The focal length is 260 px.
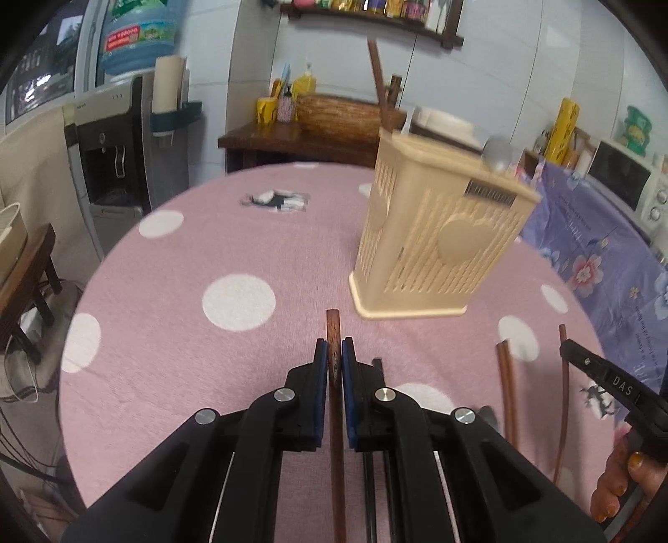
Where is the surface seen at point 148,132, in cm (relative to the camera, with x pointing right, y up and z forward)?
(-52.3, 41.6, 48.3)

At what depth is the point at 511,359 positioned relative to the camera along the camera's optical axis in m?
0.214

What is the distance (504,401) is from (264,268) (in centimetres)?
27.9

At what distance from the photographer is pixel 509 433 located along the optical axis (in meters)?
0.158

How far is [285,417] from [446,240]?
16.5cm

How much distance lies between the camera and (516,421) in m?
0.166

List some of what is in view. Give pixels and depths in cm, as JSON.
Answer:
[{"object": "reddish-brown chopstick", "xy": [334, 334], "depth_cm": 12.6}, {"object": "round table", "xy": [175, 292], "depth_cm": 21.8}, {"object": "beige perforated utensil basket", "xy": [438, 242], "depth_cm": 18.2}]

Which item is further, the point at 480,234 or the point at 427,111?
the point at 427,111

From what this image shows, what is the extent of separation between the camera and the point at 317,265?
0.282 meters

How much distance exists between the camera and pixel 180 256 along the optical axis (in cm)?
25.5

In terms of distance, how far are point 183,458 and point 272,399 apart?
0.117ft

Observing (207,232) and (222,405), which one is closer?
(222,405)

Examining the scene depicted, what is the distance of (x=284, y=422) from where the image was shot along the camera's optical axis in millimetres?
69

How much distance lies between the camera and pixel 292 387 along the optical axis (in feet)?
0.280

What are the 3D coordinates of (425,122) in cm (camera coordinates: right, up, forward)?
(25.4, 44.5, 59.1)

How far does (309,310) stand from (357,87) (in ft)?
3.531

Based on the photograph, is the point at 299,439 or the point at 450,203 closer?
the point at 299,439

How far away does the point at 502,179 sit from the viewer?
14.6 cm
